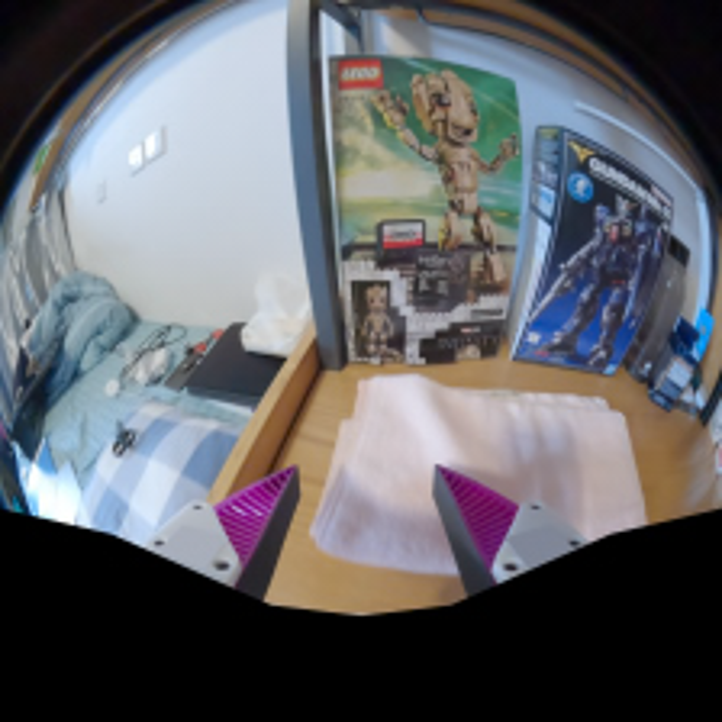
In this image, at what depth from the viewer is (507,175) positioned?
0.208 m

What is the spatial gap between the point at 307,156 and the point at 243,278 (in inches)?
17.76

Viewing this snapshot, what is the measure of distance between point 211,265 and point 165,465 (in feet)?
1.610

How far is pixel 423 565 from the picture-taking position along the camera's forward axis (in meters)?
0.166

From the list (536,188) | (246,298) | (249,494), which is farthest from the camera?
(246,298)

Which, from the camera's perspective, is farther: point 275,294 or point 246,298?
point 246,298

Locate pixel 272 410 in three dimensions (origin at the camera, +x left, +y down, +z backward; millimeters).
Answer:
(86, 49, -260)

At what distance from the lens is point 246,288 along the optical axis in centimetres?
59.8

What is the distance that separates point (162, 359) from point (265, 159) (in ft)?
1.696

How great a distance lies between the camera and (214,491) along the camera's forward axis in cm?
19.2

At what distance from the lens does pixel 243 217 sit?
48.1cm

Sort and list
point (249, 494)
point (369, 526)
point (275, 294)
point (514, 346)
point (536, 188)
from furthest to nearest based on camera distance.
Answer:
point (275, 294), point (514, 346), point (536, 188), point (369, 526), point (249, 494)

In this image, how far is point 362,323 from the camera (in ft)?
1.033

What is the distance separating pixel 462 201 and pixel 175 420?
463mm

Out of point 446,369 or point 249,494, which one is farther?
point 446,369

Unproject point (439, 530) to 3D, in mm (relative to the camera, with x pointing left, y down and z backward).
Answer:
(-61, 133, -186)

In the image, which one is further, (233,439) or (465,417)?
(233,439)

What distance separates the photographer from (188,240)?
0.543 m

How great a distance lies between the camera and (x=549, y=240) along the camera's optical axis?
0.725 feet

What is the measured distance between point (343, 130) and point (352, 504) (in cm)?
32.4

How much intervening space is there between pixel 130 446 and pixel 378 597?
1.345 ft

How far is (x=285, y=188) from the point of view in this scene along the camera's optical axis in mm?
425

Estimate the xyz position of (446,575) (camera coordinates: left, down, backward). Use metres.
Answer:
(-0.067, 0.170, -0.165)
